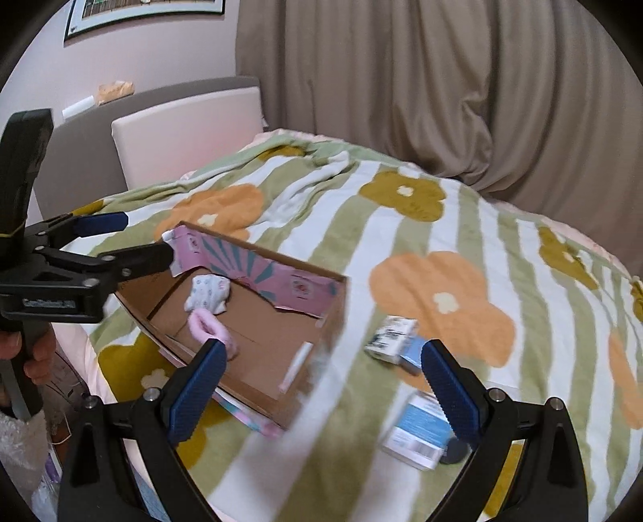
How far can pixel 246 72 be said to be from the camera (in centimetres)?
85.4

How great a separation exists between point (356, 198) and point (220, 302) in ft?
1.317

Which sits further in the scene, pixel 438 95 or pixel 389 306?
pixel 438 95

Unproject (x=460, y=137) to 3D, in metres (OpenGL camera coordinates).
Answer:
(0.476, 0.462, -0.643)

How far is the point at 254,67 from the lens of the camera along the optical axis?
2.745 feet

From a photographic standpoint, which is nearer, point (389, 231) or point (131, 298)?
point (131, 298)

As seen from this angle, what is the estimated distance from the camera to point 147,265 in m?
0.107

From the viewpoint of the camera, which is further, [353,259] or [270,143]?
[270,143]

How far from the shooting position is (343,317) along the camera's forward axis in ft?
0.989

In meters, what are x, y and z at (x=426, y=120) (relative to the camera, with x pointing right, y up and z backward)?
(0.380, 0.548, -0.696)

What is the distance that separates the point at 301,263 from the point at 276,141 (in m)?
0.567

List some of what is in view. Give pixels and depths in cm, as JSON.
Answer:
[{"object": "striped floral blanket", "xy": [442, 224], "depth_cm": 53.9}]

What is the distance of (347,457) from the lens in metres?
0.213

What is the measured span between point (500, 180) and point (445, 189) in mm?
264

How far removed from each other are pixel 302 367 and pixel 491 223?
65.7 centimetres

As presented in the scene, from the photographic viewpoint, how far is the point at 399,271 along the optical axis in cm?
41.6

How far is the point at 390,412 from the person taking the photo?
257mm

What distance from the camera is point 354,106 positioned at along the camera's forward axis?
817 millimetres
